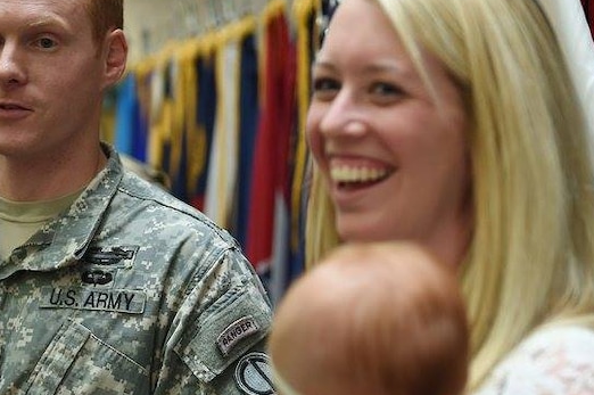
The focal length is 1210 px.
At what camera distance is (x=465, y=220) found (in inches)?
43.2

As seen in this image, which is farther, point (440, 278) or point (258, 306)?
point (258, 306)

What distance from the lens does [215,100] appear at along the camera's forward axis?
5.29m

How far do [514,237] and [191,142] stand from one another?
4524 millimetres

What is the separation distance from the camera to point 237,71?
15.8 feet

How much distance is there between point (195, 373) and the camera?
1699 mm

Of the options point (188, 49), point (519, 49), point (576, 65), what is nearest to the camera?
point (519, 49)

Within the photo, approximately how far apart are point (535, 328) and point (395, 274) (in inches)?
8.8

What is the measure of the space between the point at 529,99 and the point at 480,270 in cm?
15

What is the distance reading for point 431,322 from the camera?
83 centimetres

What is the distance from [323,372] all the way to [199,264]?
3.13ft

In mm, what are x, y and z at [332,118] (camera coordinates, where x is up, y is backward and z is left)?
(69, -1072, -32)

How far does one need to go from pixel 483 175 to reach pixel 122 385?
0.85 m

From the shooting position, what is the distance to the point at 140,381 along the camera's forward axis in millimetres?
1742

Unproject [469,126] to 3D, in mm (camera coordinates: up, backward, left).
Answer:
(62, -1064, -151)

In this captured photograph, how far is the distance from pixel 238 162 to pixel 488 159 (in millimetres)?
3745

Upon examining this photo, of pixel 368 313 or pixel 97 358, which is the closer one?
pixel 368 313

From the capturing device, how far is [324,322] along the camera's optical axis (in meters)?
0.83

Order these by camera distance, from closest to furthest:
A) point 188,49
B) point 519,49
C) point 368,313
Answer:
point 368,313 → point 519,49 → point 188,49

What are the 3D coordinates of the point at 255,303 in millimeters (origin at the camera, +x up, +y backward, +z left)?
(-154, -1762, 60)

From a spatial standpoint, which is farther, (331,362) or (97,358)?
(97,358)

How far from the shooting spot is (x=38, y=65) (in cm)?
184

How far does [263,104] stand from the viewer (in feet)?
14.2
